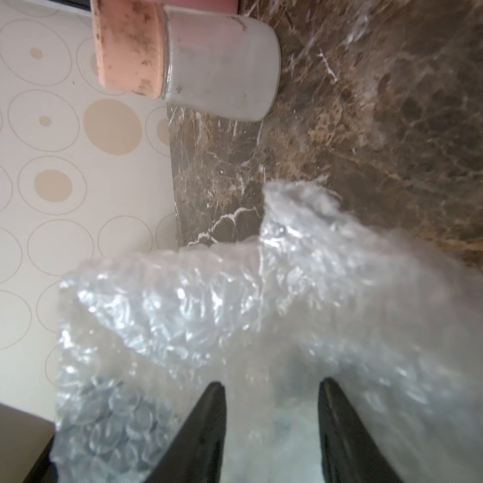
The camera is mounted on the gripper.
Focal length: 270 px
How far must the end effector move forward until its tips are level with the pinkish lid seen at x=126, y=21? I need it in m.
0.120m

what in-plane offset gets the end effector aligned with the pinkish lid seen at x=126, y=21 in the wrist cam view
I need it in m.
left by 0.082m; up by 0.122m

